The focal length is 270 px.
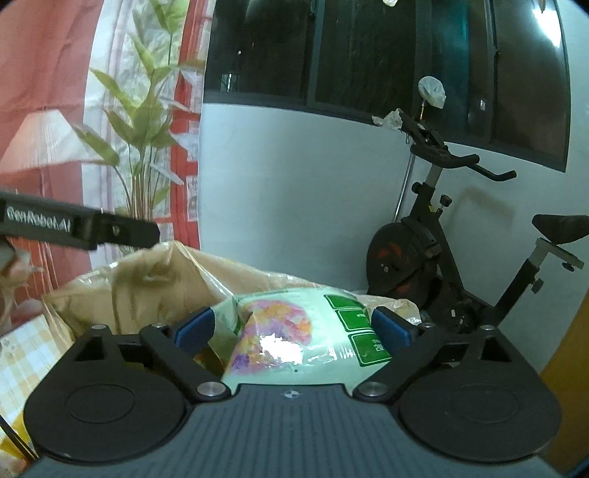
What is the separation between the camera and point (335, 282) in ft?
5.043

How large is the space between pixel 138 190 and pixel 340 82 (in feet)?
3.831

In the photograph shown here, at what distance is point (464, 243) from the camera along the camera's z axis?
114.4cm

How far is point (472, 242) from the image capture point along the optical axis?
109.8cm

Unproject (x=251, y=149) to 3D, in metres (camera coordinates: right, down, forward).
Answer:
(-0.170, -0.395, 1.110)

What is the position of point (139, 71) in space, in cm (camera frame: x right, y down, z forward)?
(-37.8, -42.7, 50.8)

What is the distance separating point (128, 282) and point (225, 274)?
11.2 cm

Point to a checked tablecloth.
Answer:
(21, 353)

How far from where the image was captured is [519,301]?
823 mm

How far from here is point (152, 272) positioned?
29.1cm

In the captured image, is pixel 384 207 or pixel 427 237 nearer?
pixel 427 237

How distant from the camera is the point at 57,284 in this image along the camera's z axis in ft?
1.549

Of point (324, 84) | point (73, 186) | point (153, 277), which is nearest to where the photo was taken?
point (153, 277)

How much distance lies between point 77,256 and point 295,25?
4.562ft

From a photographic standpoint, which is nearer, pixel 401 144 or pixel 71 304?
pixel 71 304

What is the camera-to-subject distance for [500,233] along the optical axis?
0.950 m

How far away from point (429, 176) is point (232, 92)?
948 mm

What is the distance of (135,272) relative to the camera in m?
0.267

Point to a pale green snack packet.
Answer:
(294,331)
